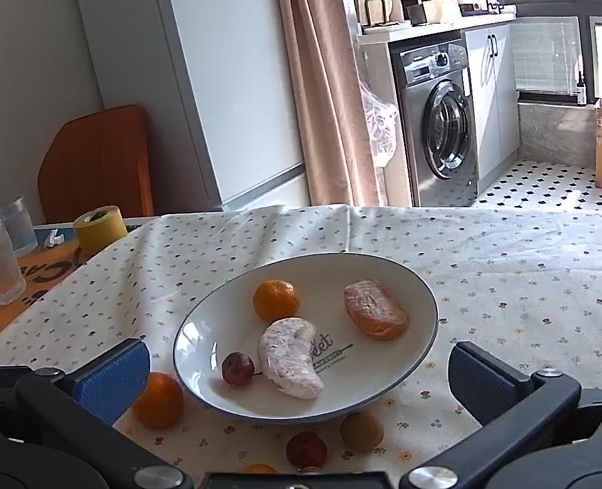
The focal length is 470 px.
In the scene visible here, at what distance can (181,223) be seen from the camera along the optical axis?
0.721m

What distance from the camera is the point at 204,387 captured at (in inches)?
13.14

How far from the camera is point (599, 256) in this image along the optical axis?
407mm

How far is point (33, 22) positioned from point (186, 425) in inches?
56.99

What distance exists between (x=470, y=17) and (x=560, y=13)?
2.142 feet

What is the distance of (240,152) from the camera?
4.083 ft

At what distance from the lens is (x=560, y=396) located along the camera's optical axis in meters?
0.076

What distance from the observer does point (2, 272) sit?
1.873ft

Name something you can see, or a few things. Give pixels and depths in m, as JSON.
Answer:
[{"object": "small red fruit", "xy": [238, 367], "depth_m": 0.346}]

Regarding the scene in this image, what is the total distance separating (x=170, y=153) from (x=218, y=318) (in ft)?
3.118

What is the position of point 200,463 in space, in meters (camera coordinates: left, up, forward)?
(0.070, -0.153, 0.296)

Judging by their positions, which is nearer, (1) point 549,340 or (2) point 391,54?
(1) point 549,340

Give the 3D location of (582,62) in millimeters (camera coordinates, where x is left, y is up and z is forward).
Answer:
(-1666, 1059, 2246)

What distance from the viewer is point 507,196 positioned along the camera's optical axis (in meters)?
2.259

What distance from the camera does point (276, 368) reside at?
0.337 m

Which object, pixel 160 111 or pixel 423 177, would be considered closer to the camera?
pixel 160 111

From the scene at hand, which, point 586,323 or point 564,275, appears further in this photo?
point 564,275

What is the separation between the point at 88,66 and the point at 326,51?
79.9 cm
